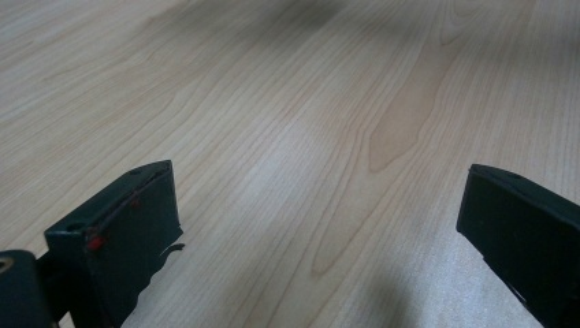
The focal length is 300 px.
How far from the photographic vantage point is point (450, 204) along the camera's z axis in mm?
136

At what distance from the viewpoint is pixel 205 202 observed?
141 mm

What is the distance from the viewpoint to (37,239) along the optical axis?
0.437 ft

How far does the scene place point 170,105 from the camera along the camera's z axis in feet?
0.603

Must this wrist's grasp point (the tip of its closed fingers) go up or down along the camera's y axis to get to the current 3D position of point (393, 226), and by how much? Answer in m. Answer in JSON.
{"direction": "down", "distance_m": 0.020}

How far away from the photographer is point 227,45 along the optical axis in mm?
222

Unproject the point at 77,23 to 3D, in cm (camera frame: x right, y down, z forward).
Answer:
(-18.3, -12.1, 25.3)

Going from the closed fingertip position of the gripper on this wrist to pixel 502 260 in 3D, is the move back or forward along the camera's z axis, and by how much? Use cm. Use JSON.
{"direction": "back", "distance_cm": 3.8}

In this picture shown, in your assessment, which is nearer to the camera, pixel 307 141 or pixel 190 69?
pixel 307 141

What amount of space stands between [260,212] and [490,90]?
6.24 inches

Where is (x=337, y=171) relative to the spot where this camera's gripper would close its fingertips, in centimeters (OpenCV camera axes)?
(1.4, -0.4, 3.6)

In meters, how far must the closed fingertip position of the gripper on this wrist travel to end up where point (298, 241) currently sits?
0.030

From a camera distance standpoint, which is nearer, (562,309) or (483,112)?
(562,309)

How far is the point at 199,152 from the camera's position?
160 mm

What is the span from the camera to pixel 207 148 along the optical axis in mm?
162

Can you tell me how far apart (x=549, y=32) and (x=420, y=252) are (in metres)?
0.212

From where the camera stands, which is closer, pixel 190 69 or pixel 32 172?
pixel 32 172

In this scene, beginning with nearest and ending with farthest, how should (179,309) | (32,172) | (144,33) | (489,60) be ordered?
(179,309), (32,172), (489,60), (144,33)

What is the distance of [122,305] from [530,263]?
0.307ft

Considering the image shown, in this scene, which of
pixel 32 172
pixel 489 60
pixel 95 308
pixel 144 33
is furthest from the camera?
pixel 144 33

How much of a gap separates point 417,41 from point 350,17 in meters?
0.059

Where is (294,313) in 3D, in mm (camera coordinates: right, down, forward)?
(2, 56, 111)

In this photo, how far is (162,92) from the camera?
0.630 feet

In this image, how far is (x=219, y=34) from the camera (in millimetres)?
232

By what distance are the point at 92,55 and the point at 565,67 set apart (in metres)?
0.329

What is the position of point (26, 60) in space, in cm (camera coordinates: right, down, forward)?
(-19.8, -7.8, 22.2)

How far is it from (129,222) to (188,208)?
7.3cm
